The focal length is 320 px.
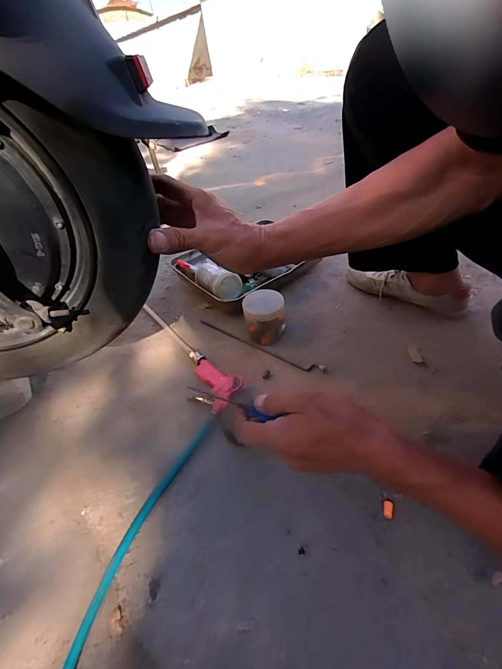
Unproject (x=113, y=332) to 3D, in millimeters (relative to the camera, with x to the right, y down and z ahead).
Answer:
(-148, -5, 355)

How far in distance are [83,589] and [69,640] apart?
0.042 m

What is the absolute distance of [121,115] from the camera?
215mm

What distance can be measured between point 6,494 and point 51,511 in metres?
0.080

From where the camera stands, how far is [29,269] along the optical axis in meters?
0.293

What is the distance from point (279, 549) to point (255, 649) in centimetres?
8.6

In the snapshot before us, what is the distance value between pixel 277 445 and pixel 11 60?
33.3cm

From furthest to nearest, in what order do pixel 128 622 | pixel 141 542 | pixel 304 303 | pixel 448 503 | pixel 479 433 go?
pixel 304 303 → pixel 479 433 → pixel 141 542 → pixel 128 622 → pixel 448 503

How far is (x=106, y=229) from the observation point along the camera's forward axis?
0.283 metres

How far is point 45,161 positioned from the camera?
249 mm

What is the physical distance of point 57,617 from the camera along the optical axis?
373 millimetres

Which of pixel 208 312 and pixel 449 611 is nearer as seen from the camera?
pixel 449 611

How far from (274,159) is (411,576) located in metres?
1.891

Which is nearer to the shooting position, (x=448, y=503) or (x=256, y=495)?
(x=448, y=503)

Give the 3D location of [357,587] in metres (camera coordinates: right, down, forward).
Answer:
(0.116, 0.268, 0.355)

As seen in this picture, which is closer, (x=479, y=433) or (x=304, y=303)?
(x=479, y=433)

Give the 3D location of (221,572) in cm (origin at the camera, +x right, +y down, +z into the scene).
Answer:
(-3.1, 26.3, 37.6)

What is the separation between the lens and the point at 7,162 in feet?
0.803

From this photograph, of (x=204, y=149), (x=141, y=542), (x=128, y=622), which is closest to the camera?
(x=128, y=622)

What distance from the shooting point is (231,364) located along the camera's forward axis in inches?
24.70

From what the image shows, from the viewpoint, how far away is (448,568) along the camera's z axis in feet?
1.174

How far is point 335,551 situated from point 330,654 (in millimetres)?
83

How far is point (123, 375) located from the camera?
0.627m
